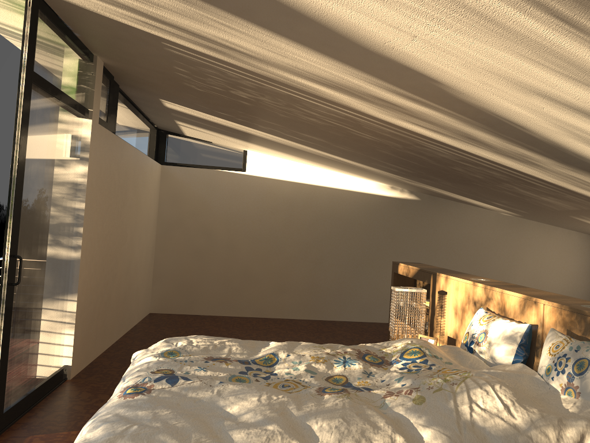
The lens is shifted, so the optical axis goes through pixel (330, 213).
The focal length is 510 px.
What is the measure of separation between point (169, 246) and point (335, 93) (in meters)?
4.19

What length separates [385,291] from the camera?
23.8ft

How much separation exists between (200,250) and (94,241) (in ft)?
8.94

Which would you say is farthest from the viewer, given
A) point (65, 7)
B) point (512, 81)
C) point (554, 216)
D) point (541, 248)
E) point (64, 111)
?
point (541, 248)

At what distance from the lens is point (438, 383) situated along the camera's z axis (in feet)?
6.70

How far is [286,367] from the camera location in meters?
2.46

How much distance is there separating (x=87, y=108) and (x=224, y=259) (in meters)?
3.40

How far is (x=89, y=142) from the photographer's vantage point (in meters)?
3.90

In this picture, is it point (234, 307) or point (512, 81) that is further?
point (234, 307)

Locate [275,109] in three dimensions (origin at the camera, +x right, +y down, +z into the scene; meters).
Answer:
(-0.47, -0.89, 4.34)

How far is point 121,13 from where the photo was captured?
291 cm

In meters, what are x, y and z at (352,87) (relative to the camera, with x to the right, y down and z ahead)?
(0.14, -0.82, 3.29)

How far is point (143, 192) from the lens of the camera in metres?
5.85

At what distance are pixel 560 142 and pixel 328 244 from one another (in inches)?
163

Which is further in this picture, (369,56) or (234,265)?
(234,265)

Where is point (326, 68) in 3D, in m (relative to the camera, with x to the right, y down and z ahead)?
(-0.02, -0.87, 3.05)

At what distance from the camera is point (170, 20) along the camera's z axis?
284 centimetres

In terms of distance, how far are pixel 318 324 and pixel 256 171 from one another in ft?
7.37

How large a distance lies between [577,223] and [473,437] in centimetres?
600

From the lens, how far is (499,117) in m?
3.23

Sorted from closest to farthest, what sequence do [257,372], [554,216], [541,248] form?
[257,372] < [554,216] < [541,248]

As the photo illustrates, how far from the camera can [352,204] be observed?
722cm

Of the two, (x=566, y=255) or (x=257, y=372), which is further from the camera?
(x=566, y=255)
